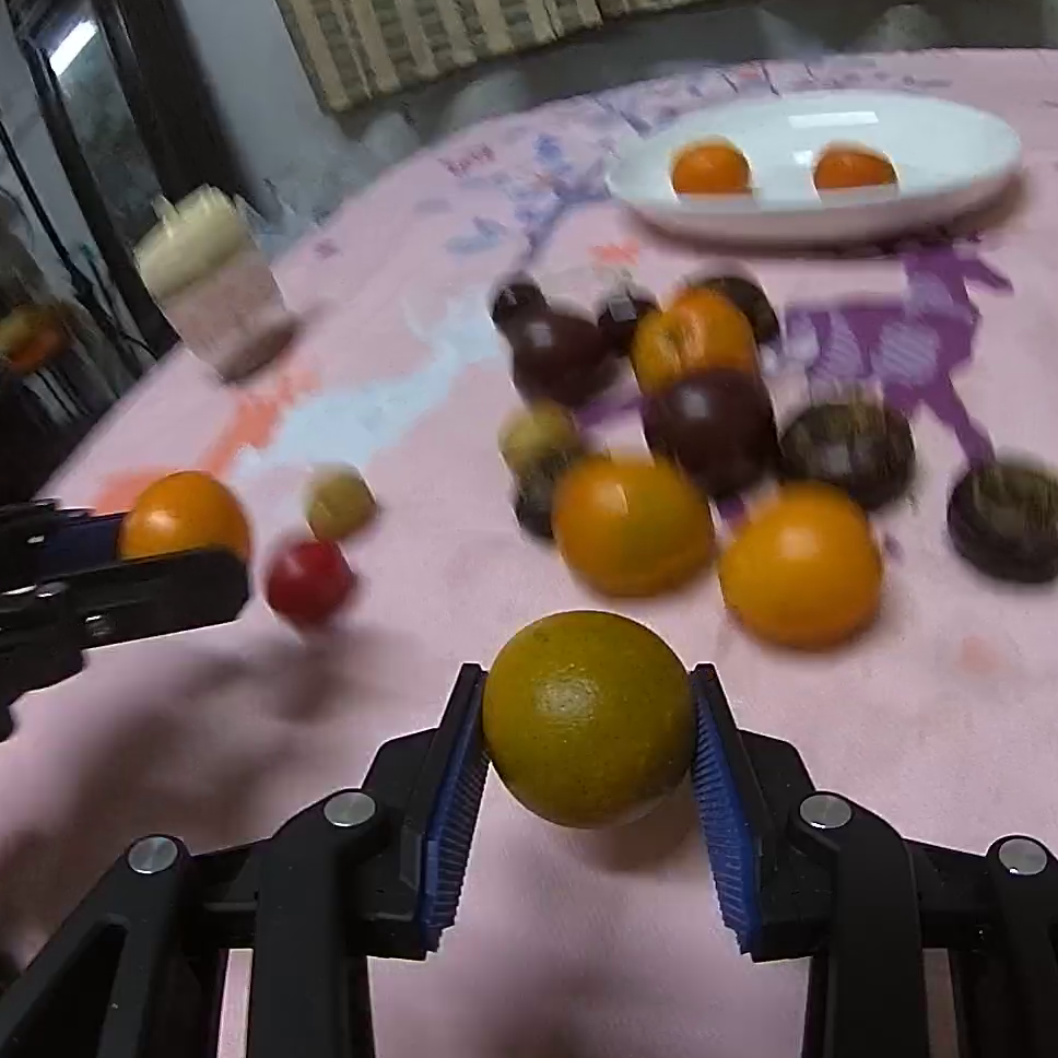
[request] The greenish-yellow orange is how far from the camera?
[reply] 0.095 m
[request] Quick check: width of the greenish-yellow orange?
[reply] 0.033 m
